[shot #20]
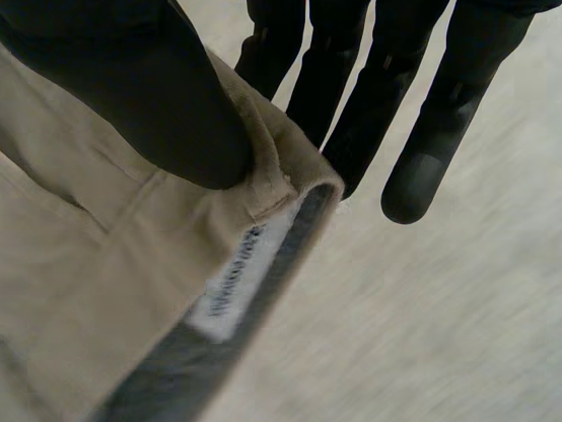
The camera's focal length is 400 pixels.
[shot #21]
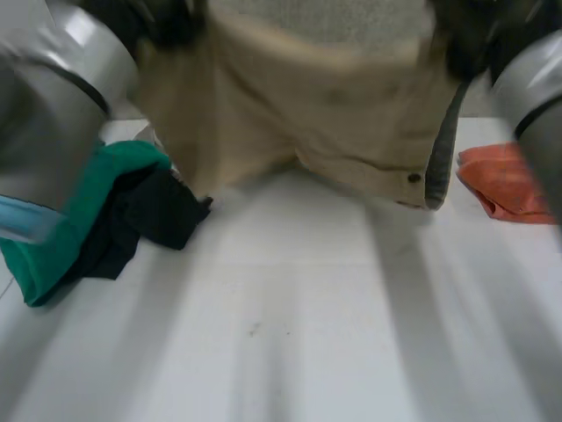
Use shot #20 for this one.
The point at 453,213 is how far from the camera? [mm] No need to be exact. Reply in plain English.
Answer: 645 millimetres.
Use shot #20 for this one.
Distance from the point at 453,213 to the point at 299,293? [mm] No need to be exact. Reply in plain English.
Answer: roughly 281 millimetres
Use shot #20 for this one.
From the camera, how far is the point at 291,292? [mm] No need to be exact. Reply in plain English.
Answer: Roughly 662 millimetres.
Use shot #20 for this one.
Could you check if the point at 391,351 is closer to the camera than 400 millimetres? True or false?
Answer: false
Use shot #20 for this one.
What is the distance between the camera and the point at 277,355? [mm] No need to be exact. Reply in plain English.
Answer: Depth: 654 millimetres.
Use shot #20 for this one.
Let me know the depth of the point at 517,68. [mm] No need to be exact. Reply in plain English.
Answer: Approximately 653 millimetres.
